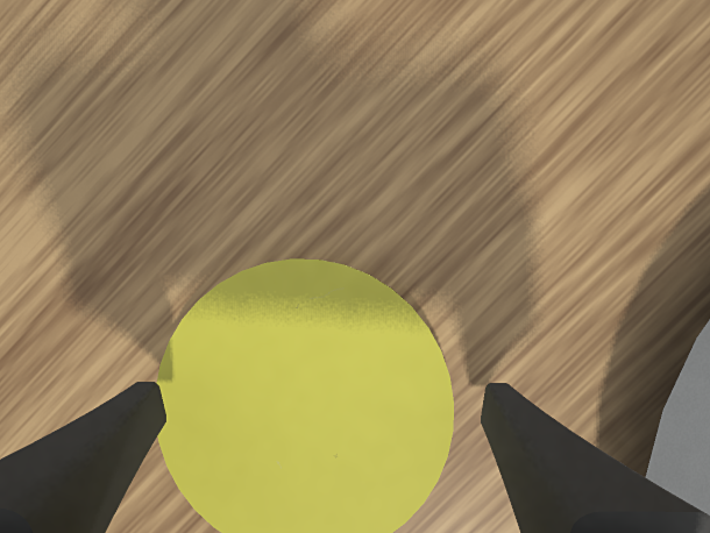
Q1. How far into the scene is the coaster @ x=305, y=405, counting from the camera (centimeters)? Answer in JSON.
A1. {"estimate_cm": 12.2}

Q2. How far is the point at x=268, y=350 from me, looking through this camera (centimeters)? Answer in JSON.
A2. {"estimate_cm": 12.2}

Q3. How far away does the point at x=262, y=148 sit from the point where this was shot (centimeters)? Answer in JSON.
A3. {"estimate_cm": 12.5}

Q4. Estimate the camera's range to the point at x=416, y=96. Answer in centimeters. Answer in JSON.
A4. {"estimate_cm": 12.2}

